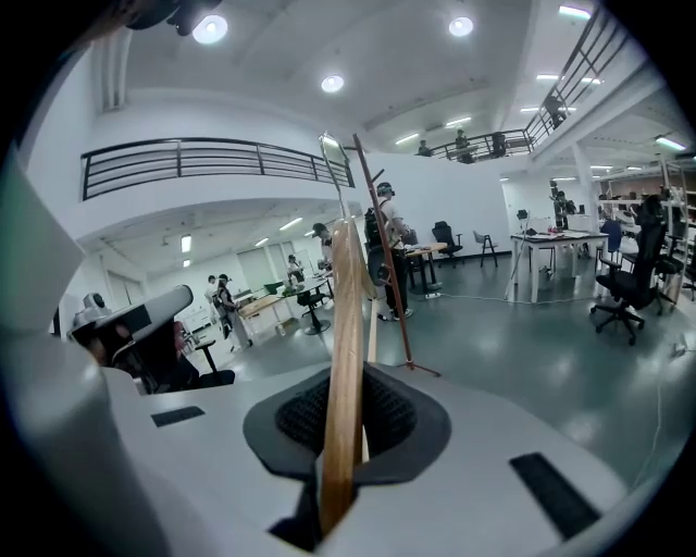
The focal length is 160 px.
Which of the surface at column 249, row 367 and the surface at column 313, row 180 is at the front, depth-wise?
the surface at column 249, row 367

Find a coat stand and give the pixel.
column 384, row 243

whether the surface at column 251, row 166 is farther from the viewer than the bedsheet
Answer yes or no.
bedsheet not found

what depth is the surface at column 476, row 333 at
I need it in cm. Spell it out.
one hundred fifty-one centimetres

